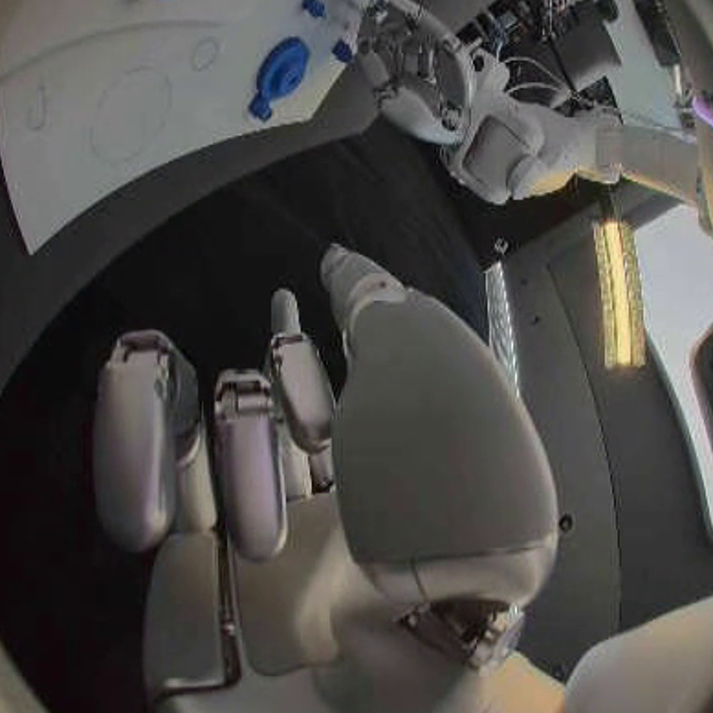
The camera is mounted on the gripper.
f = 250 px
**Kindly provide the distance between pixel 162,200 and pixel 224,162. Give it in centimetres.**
9.9 cm

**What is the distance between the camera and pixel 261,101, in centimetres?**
19.2 cm

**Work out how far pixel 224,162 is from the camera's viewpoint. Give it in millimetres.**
262 mm

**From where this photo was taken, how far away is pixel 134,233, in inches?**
7.6 in

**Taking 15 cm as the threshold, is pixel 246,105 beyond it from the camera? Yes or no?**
Yes

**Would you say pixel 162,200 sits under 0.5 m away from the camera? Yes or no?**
Yes

